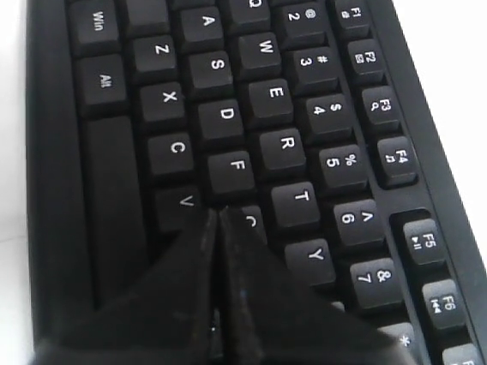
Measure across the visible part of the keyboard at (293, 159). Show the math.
True span: about 14.7 cm
Edge pixels: (27, 159), (445, 159)
Span in the image = 445 - 27 = 418 px
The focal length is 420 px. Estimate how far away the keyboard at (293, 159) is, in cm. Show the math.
Distance = focal length * true span / span in the image = 420 * 14.7 / 418 = 14.8 cm
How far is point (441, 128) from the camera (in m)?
0.176
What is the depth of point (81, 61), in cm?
15.4
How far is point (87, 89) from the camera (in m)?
0.150
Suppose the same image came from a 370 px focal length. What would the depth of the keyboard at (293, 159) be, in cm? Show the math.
Distance = focal length * true span / span in the image = 370 * 14.7 / 418 = 13.0 cm
